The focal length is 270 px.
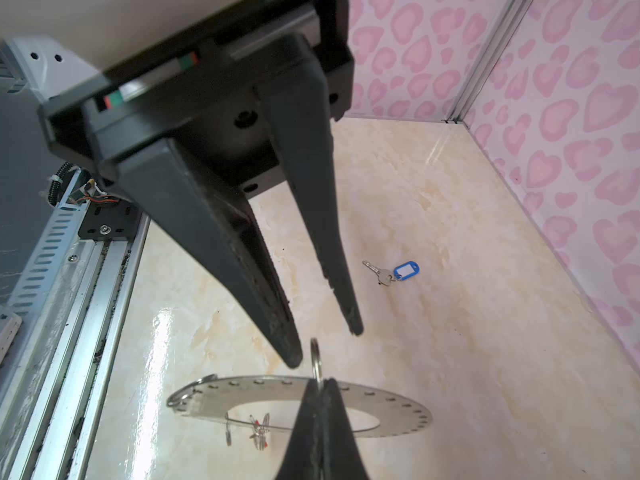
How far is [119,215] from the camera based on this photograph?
0.404m

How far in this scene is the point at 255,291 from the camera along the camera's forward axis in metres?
0.087

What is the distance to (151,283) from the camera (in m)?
0.363

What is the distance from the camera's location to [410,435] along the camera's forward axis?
0.307m

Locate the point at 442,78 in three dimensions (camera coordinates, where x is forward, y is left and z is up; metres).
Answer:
(0.703, -0.320, 0.395)

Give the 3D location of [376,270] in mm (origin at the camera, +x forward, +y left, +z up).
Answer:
(425, -89, -46)

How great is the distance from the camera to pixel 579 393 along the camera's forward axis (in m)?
0.365

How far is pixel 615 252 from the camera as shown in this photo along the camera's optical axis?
0.443 m

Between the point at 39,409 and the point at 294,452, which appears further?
the point at 39,409

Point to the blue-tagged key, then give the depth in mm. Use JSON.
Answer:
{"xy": [391, 273], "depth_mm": 427}

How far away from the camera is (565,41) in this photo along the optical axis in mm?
510

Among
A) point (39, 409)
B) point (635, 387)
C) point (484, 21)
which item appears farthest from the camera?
point (484, 21)

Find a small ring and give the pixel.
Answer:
[315, 355]

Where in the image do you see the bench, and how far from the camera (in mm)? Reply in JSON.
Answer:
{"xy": [457, 332], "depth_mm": 388}

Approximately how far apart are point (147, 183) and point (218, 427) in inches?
11.77

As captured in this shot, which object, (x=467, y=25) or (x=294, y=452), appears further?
(x=467, y=25)

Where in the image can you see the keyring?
(260, 435)

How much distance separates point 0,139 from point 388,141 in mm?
724

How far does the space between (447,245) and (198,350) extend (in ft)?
1.374

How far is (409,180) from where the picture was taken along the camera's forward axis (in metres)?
0.561

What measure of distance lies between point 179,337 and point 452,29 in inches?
31.32
